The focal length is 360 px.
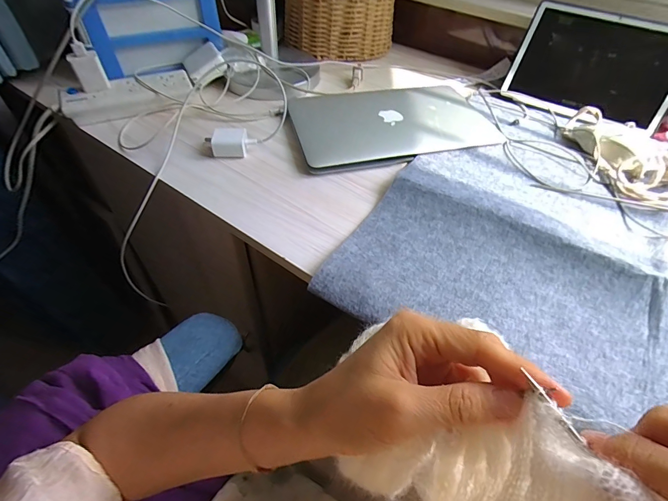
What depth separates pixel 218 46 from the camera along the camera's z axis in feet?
2.179

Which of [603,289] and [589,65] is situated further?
[589,65]

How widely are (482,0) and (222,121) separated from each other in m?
0.581

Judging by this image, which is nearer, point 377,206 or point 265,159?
point 377,206

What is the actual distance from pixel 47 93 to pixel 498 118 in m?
0.752

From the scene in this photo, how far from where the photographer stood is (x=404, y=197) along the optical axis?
451 mm

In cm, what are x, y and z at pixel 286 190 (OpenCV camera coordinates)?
(-6.3, -7.9, 47.2)

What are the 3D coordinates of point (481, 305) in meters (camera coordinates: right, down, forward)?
(0.145, 0.054, 0.354)

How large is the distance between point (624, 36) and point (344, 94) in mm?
445

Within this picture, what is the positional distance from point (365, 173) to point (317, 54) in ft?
1.239

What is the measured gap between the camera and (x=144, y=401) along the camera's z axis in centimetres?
27.6

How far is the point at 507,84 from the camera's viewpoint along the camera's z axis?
63.6 centimetres

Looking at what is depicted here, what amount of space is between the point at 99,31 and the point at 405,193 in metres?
0.563

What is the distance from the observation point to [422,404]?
0.164m

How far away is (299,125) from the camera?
0.535m

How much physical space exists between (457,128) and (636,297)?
1.054ft

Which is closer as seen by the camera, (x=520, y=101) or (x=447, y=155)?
(x=447, y=155)

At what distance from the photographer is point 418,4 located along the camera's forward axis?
2.453 feet

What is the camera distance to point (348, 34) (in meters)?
0.710

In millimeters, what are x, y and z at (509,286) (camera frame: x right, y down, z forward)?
(181, 38, 373)

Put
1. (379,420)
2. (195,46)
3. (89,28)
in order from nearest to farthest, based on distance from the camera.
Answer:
(379,420)
(89,28)
(195,46)

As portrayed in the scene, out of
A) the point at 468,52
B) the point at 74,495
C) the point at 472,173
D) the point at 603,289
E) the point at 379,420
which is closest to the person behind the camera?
the point at 379,420

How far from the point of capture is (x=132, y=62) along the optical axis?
2.062ft
